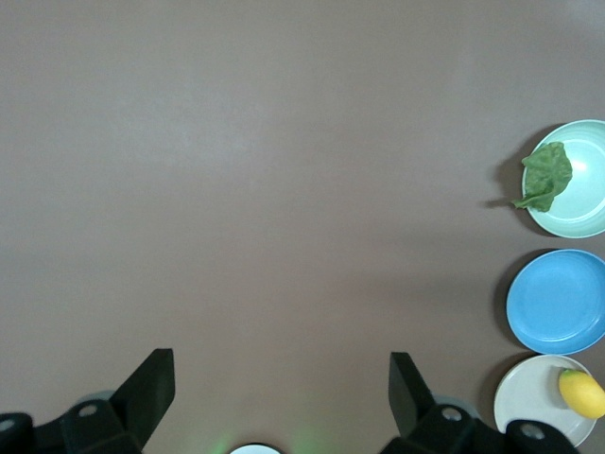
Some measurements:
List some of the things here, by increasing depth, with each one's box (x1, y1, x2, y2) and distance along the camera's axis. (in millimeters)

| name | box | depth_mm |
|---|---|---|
| green leaf | [512, 142, 572, 212] | 606 |
| mint green bowl | [528, 119, 605, 238] | 637 |
| yellow lemon | [559, 369, 605, 419] | 650 |
| blue plate | [507, 249, 605, 355] | 664 |
| white plate | [494, 355, 596, 446] | 693 |

